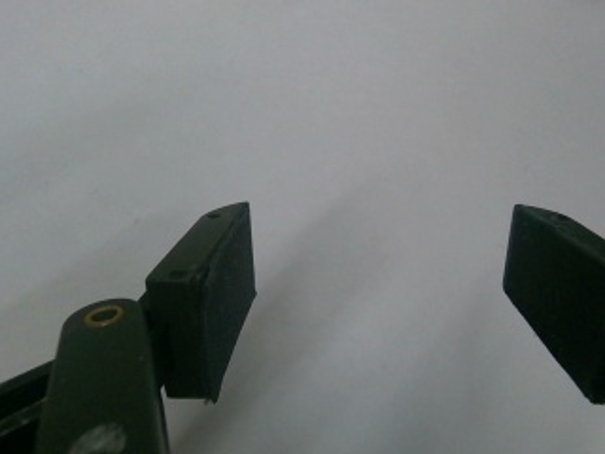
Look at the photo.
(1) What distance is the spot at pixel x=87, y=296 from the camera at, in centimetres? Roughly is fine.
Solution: 13 centimetres
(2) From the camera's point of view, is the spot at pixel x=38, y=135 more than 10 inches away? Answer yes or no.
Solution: no
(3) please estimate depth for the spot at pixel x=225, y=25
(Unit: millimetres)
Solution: 187 millimetres
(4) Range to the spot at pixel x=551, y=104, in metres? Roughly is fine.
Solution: 0.21 metres
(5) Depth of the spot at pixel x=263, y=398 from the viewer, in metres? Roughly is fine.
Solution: 0.13 metres
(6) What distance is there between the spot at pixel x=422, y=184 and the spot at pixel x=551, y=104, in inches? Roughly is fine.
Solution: 4 inches
